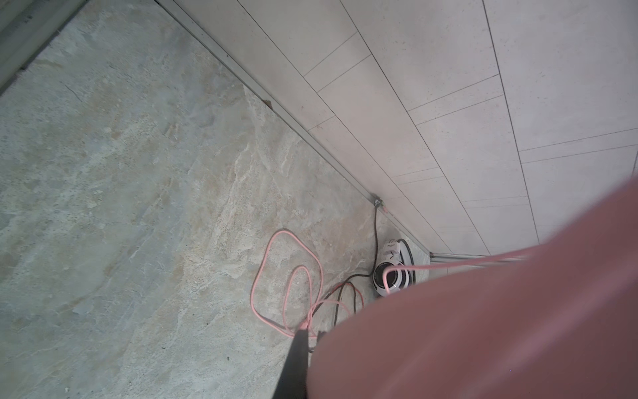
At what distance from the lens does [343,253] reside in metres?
0.56

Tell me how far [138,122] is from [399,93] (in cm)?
40.2

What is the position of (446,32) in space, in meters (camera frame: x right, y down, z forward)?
(0.181, -0.219, 0.291)

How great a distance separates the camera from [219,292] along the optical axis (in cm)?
35.4

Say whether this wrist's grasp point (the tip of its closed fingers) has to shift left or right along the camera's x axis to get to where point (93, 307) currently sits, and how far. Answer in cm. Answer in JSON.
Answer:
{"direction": "left", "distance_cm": 24.8}

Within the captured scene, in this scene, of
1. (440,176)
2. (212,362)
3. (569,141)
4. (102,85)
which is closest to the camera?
(102,85)

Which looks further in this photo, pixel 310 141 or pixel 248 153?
pixel 310 141

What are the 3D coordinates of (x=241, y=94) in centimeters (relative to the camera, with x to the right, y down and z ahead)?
(-12.1, -19.8, 40.1)

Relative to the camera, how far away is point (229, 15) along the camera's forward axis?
1.155 feet

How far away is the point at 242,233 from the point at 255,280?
0.08 meters

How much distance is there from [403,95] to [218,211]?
1.190 ft

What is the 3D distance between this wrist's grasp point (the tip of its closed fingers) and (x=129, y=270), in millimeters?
294

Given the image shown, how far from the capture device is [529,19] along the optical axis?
0.26 metres

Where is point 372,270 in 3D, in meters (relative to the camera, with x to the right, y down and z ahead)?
(0.184, 0.157, 0.640)

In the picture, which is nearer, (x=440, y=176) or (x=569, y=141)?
(x=569, y=141)

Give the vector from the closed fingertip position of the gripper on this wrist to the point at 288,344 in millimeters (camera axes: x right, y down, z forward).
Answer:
(-38, 190, 341)

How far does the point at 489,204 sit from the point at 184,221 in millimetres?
695

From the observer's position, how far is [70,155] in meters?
0.25

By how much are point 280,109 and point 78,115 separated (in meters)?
0.31

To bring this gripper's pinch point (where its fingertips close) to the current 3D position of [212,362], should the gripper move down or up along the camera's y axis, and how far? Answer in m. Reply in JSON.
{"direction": "down", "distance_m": 0.163}

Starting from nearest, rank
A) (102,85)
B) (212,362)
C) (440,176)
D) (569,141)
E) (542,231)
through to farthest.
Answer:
1. (102,85)
2. (212,362)
3. (569,141)
4. (440,176)
5. (542,231)

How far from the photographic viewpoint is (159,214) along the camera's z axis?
0.31m

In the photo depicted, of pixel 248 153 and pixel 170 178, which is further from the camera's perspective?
pixel 248 153

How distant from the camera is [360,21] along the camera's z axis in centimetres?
30.9

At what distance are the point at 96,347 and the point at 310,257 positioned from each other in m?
0.34

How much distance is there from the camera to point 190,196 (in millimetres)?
335

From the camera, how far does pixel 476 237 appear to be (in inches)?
29.46
